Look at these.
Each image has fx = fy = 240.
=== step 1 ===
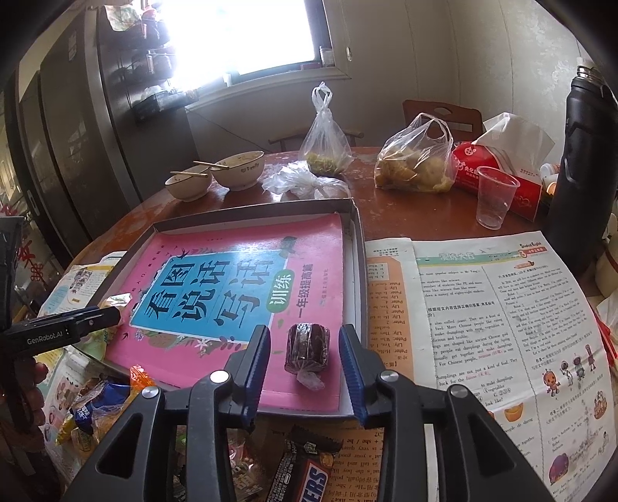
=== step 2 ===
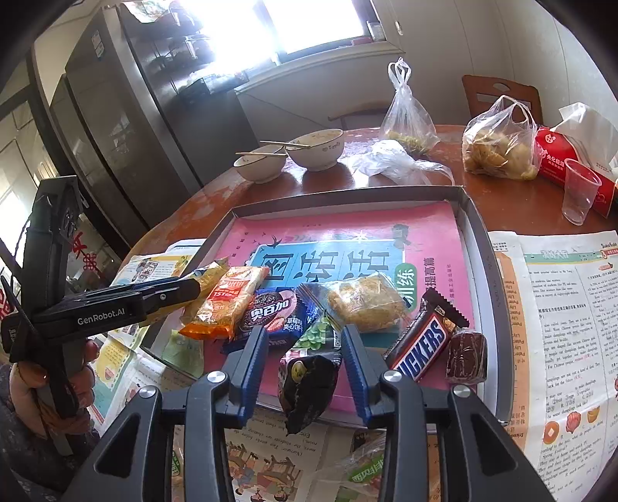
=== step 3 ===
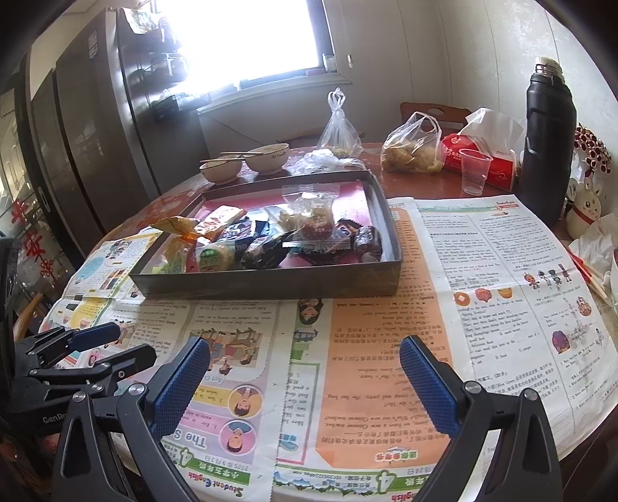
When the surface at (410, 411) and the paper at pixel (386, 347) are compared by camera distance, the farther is the paper at pixel (386, 347).
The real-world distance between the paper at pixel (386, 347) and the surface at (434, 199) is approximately 0.280 meters.
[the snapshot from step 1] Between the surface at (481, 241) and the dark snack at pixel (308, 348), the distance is 0.243 meters.
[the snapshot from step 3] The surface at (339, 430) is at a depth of 0.127 meters.
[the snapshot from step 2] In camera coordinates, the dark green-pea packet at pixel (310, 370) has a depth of 0.102 meters.
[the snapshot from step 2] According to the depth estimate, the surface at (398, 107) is 0.329 meters from the camera.
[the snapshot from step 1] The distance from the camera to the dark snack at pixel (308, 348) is 0.136 meters.
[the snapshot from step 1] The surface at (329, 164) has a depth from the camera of 0.424 meters.
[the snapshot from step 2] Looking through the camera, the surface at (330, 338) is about 0.126 meters away.
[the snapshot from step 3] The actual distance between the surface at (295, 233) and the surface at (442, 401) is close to 0.175 meters.
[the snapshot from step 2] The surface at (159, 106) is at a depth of 0.605 meters.
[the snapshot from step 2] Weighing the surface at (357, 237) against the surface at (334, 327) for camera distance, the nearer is the surface at (334, 327).
